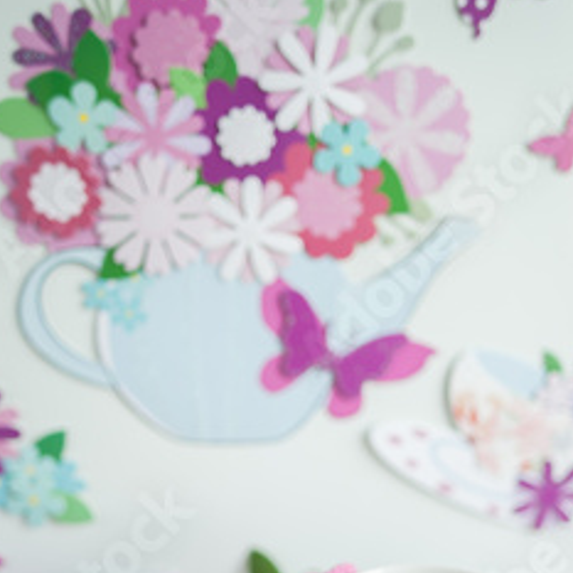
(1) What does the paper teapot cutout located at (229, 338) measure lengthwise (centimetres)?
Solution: Best guess, 22.9 cm.
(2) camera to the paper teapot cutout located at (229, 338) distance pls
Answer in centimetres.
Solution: It's about 68.6 cm away.
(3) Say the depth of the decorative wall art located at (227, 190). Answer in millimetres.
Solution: The depth is 660 mm.
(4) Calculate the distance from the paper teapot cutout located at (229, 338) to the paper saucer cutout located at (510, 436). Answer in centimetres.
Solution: Around 16.3 cm.
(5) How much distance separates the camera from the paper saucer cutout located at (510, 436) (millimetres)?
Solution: 719 mm.
